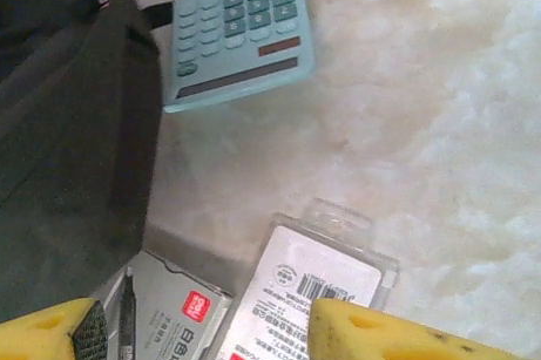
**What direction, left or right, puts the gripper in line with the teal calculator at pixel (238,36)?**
right

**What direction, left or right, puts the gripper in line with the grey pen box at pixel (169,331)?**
left

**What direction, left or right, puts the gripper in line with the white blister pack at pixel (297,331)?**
right

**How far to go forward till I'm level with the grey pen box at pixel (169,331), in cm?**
14.7cm

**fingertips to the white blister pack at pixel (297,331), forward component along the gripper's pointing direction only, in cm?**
14.6cm

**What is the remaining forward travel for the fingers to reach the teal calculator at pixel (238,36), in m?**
0.308m

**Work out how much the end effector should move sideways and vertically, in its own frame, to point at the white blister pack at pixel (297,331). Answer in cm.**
6.1cm to the right; 16.4cm down

